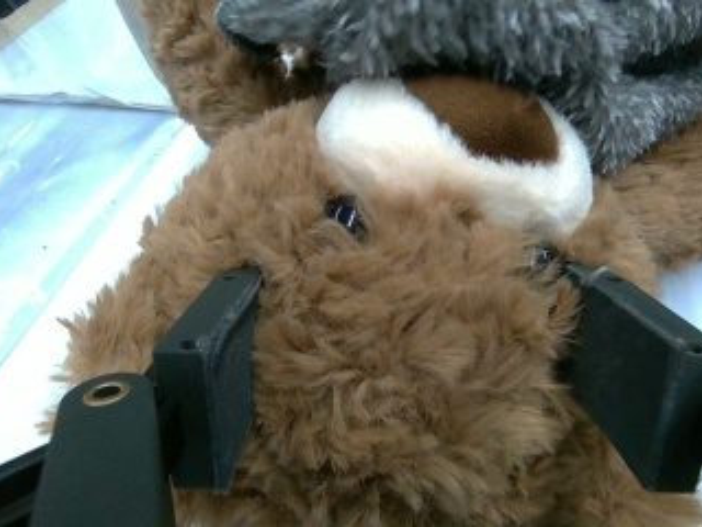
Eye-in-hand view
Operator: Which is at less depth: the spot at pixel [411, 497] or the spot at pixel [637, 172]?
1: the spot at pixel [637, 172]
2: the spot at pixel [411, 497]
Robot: 2
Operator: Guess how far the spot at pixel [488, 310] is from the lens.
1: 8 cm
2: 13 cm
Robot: 1
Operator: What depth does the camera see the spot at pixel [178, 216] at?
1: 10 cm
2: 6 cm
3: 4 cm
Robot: 1
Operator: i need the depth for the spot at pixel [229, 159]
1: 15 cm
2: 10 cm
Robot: 2
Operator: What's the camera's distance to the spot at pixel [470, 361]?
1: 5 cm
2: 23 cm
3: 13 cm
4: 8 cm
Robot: 4
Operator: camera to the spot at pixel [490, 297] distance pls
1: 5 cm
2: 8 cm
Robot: 2
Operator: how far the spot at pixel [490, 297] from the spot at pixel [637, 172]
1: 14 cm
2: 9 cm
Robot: 2
